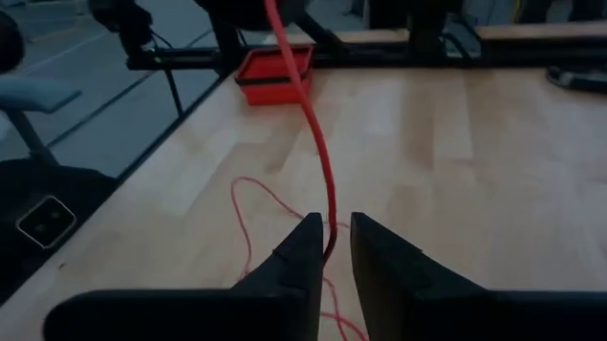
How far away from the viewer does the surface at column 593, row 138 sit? 33.7 centimeters
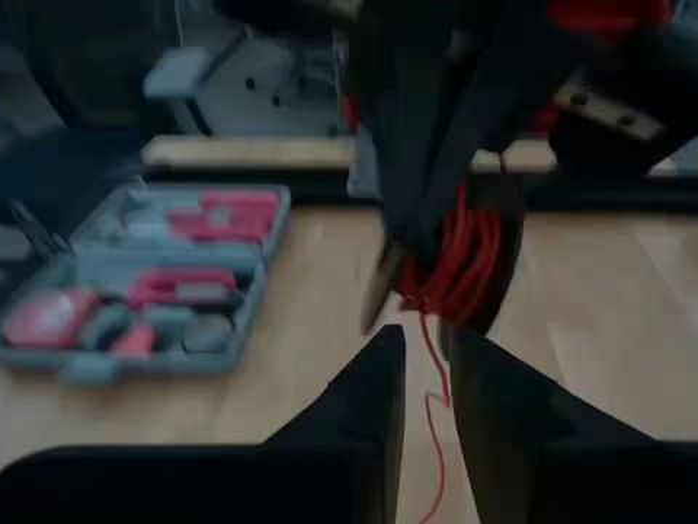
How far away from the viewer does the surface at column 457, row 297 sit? 14.6 centimeters
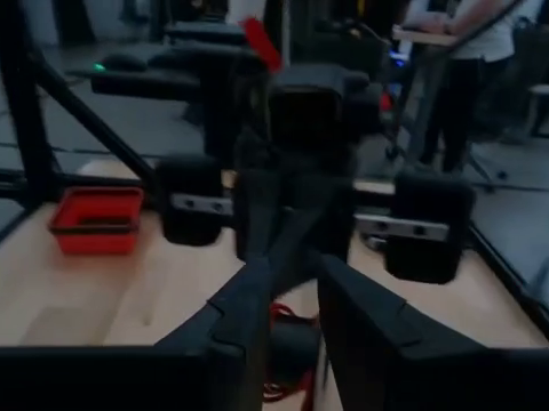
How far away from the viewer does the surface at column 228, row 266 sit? 51.4 centimeters
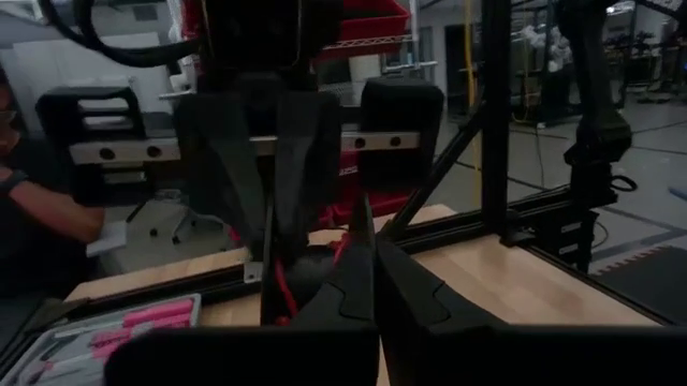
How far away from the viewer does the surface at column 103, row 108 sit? 15.3 centimeters
